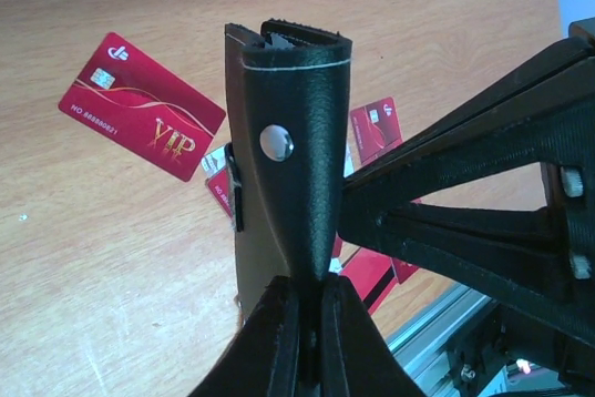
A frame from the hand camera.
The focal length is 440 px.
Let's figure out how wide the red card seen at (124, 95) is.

5.3 cm

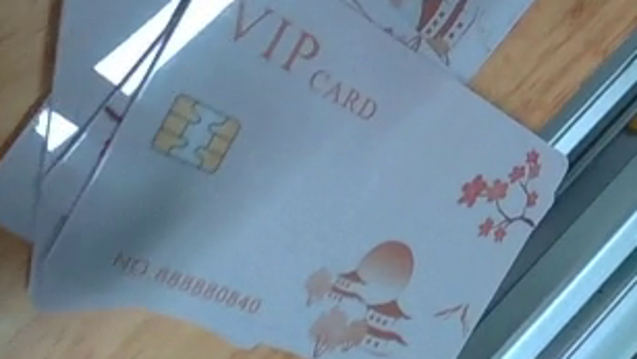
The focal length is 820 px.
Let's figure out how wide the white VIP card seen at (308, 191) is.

5.4 cm

